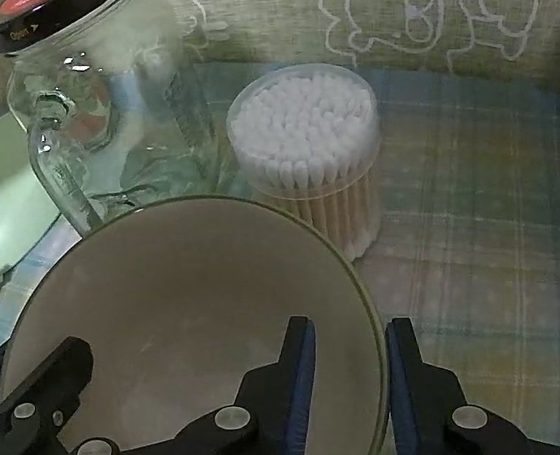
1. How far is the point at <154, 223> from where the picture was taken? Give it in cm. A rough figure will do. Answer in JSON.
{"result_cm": 15}
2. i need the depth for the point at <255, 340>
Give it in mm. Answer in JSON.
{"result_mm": 157}
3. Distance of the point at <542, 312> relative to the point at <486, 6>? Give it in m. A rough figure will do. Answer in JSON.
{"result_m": 0.17}
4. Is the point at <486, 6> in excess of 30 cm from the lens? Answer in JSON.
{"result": false}
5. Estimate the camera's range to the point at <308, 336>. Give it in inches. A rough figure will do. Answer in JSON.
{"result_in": 4}
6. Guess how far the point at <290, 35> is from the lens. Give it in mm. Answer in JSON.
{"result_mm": 267}
